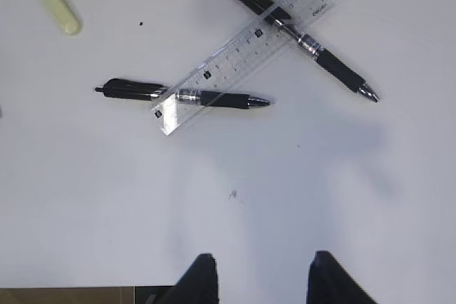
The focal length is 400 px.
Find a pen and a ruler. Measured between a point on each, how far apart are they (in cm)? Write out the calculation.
Pen: pixel (279, 17), depth ≈ 29.7 cm
Ruler: pixel (260, 39), depth ≈ 30.1 cm
Offset in the image plane ≈ 2.0 cm
Depth offset = 30.1 - 29.7 = 0.4 cm
Total distance = √(offset in the image plane² + depth offset²) = √(2.0² + 0.4²) = 2.0 cm
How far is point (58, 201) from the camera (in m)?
0.352
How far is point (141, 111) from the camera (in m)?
0.333
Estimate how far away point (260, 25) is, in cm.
30.0
